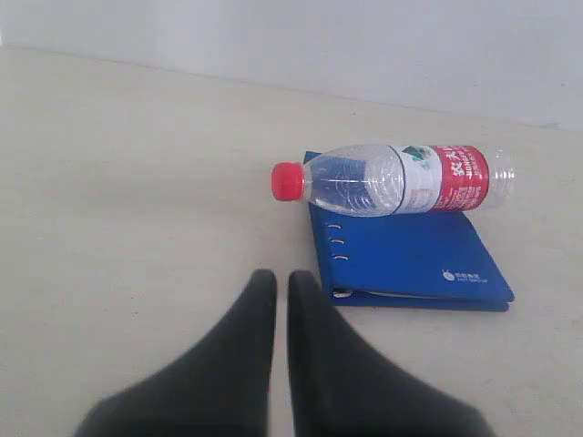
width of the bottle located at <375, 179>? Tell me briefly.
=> Approximately 5.2 cm.
